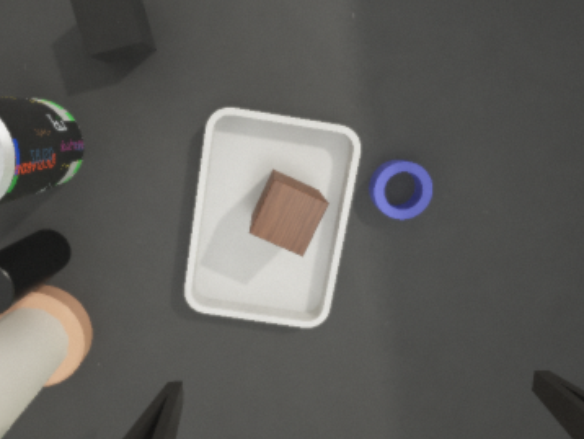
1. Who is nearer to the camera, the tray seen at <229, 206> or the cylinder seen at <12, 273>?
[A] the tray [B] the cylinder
[B]
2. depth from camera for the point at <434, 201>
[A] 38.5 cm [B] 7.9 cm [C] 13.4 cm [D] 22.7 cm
[A]
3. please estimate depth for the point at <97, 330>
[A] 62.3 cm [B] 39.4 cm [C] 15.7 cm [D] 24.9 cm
[B]
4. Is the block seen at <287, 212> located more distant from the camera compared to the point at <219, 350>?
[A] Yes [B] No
[B]
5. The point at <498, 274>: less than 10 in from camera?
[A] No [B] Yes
[A]
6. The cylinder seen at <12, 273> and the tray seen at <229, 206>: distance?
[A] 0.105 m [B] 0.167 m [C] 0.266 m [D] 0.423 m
[B]
